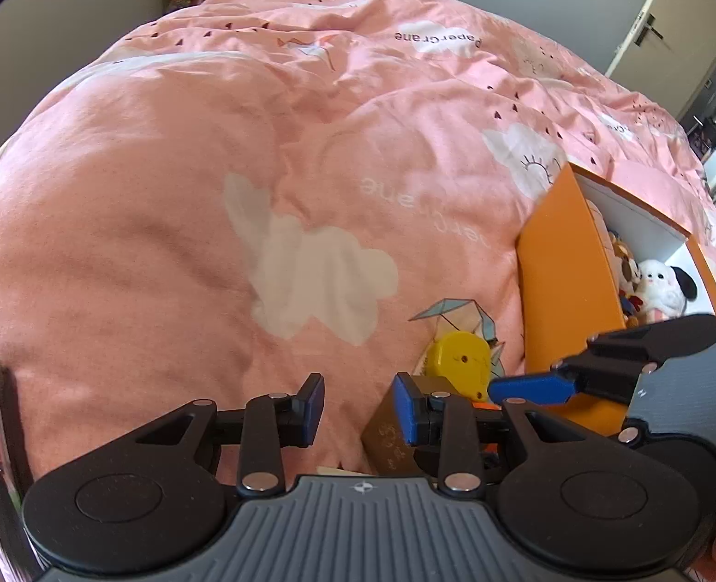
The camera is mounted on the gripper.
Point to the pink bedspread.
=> x=222, y=198
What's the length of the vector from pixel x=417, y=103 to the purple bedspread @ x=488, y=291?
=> not visible
